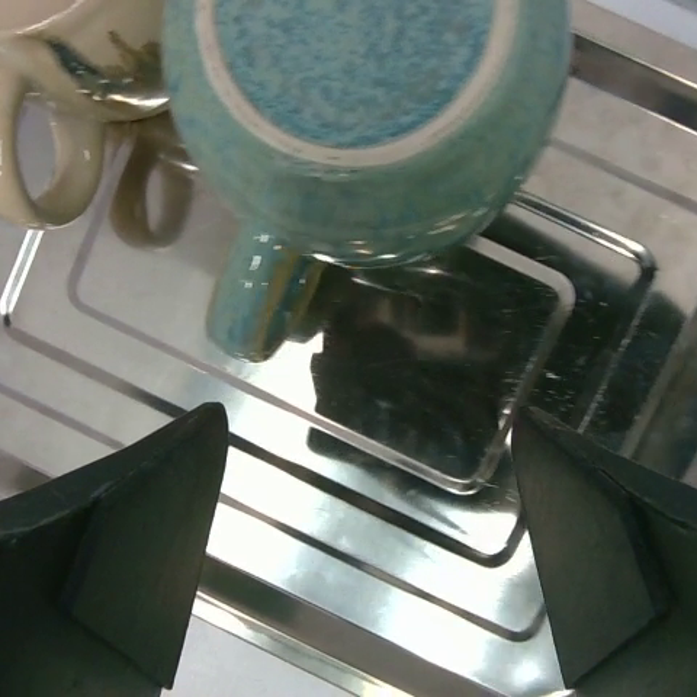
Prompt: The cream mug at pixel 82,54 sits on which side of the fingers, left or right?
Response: Left for the cream mug at pixel 82,54.

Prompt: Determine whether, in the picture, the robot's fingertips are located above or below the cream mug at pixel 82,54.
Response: In the picture, the robot's fingertips are below the cream mug at pixel 82,54.

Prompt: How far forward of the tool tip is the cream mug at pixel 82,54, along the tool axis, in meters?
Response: Looks like 0.081m.

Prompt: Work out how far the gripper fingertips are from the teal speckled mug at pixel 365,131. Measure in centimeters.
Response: Approximately 7.0cm.

